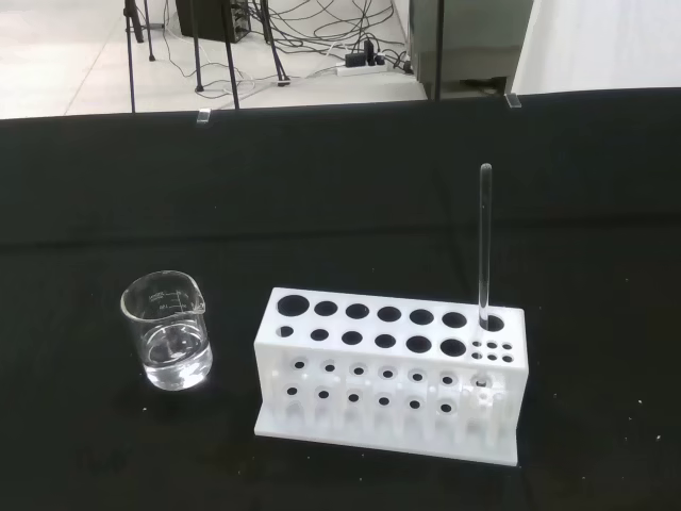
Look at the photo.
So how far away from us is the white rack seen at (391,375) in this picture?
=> It's about 21.6 in away.
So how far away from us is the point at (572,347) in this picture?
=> It's about 25.7 in away.
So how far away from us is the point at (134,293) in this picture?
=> It's about 23.5 in away.
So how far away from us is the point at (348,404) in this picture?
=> It's about 22.3 in away.
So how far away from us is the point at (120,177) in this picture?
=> It's about 35.9 in away.
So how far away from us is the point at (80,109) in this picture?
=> It's about 102.8 in away.
